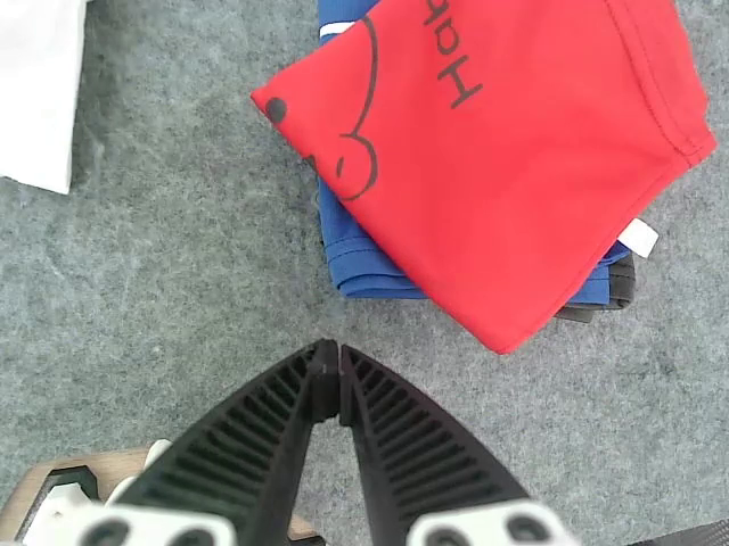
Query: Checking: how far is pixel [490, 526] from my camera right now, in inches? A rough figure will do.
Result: The camera is 3 in from pixel [490, 526].
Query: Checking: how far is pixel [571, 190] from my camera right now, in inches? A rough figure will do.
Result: The camera is 9 in from pixel [571, 190].
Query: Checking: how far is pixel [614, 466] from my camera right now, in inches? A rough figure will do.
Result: The camera is 12 in from pixel [614, 466].
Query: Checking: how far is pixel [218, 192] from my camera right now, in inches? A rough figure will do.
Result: The camera is 9 in from pixel [218, 192].
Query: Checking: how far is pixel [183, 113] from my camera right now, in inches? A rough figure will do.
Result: The camera is 9 in from pixel [183, 113].
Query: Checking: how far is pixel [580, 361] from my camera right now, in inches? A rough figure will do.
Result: The camera is 11 in from pixel [580, 361].
